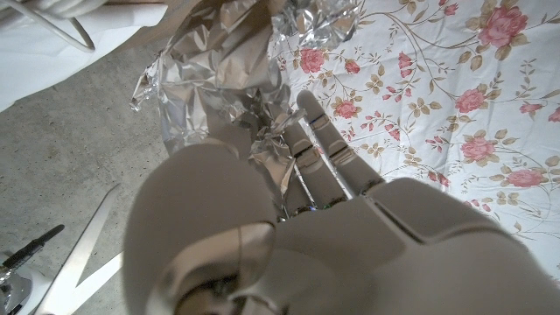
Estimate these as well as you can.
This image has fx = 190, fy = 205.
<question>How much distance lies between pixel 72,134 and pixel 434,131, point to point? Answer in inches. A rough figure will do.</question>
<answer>43 in.</answer>
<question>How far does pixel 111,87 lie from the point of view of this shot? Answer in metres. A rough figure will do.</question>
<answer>0.70 m.</answer>
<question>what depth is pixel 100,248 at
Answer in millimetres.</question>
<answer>725 mm.</answer>
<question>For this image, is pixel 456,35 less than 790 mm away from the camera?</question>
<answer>Yes.</answer>
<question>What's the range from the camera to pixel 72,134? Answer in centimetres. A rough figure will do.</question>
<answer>63 cm.</answer>
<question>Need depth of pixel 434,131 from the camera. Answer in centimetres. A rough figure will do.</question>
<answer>51 cm.</answer>
